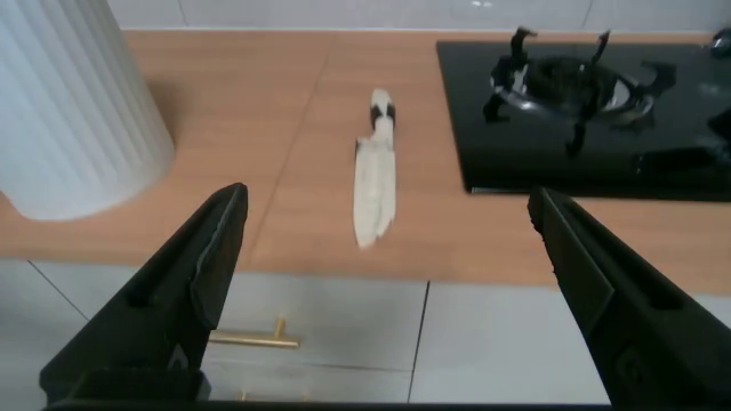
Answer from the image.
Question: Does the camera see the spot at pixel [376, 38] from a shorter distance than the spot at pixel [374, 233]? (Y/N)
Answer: N

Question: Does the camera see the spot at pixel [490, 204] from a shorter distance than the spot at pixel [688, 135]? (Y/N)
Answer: Y

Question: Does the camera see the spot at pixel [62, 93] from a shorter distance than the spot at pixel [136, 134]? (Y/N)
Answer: Y

